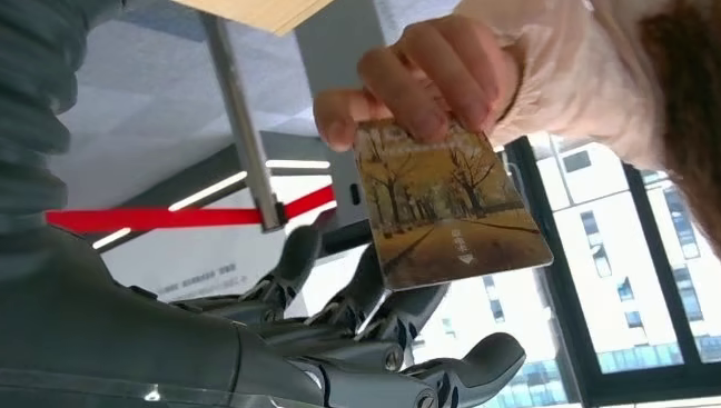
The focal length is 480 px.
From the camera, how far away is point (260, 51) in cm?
235.7

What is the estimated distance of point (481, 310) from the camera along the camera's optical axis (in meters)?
3.85

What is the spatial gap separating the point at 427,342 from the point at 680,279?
6.560 feet

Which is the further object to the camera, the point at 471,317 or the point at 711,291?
the point at 471,317

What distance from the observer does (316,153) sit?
13.015ft

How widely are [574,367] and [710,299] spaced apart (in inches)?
39.14

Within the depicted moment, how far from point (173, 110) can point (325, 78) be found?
187.7cm

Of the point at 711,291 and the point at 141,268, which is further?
the point at 141,268

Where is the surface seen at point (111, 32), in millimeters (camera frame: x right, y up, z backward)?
(-935, 645, -1891)

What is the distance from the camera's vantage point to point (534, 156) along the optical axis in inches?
137.70

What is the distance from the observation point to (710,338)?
2.95 metres

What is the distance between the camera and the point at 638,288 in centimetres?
319.8

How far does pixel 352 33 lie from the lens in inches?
42.84

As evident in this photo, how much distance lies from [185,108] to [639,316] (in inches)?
126.94

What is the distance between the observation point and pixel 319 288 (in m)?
3.36

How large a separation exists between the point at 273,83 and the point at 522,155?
6.203ft

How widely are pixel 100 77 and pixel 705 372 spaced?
151.36 inches

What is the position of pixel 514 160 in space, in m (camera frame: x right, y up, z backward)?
(1.160, 0.324, -3.554)

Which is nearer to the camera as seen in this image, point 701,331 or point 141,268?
point 701,331

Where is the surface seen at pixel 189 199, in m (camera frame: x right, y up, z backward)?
(-1.286, 0.029, -3.717)

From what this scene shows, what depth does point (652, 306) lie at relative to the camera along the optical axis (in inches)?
123.90
